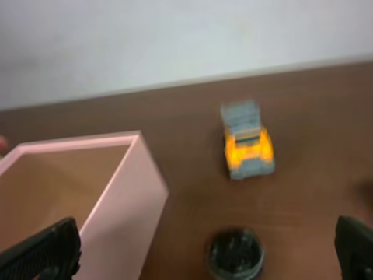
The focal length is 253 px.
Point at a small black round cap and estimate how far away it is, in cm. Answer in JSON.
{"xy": [235, 253], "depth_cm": 23.2}
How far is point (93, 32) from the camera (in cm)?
62.4
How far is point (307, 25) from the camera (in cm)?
52.1
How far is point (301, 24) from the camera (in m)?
0.522
